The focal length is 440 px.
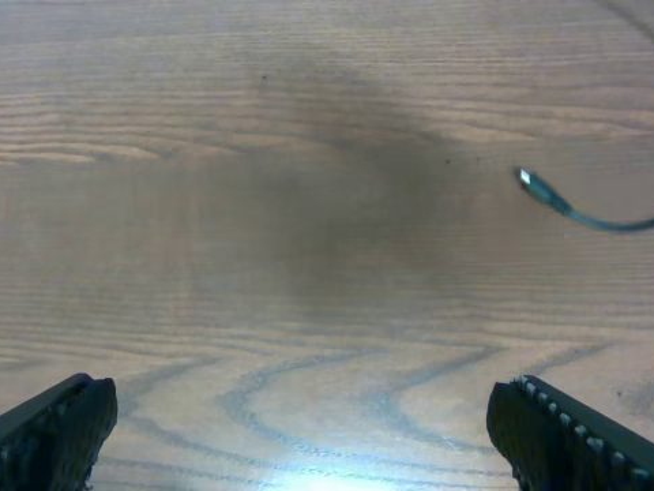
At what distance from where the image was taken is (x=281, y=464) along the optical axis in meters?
0.325

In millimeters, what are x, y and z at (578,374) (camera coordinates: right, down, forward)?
(189, 97, 341)

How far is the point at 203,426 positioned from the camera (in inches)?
13.11

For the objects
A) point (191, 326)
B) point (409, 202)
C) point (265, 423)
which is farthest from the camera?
point (409, 202)

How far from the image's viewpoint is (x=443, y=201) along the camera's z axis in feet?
1.261

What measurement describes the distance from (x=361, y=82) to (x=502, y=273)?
21.6 cm

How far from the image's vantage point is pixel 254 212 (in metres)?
0.384

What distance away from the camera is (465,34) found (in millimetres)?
437

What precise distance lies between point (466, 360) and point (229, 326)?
0.188m

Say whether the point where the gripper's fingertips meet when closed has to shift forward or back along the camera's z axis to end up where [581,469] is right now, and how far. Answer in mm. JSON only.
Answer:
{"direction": "back", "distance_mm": 18}

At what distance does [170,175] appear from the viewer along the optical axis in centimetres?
39.5

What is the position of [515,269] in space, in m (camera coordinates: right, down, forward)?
(0.152, 0.019, 0.366)

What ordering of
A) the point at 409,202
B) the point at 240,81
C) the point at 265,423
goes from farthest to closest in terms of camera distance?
the point at 240,81 → the point at 409,202 → the point at 265,423

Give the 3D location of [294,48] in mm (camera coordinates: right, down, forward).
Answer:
(-32, -195, 435)

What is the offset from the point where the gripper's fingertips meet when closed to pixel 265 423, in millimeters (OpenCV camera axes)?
(-42, 101, 238)

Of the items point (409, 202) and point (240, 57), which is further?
point (240, 57)

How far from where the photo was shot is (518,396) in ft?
0.323

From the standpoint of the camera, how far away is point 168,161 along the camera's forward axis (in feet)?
1.312

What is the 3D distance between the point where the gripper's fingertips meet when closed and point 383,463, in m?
0.266

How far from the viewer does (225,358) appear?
0.348 meters

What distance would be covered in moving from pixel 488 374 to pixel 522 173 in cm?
17.4

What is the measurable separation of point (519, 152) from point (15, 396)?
0.470m

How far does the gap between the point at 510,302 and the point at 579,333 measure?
0.056 m

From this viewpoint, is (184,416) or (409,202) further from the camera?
(409,202)

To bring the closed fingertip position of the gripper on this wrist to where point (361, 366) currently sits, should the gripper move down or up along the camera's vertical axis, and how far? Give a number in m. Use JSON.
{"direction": "down", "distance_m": 0.060}

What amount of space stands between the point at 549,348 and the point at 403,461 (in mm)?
141
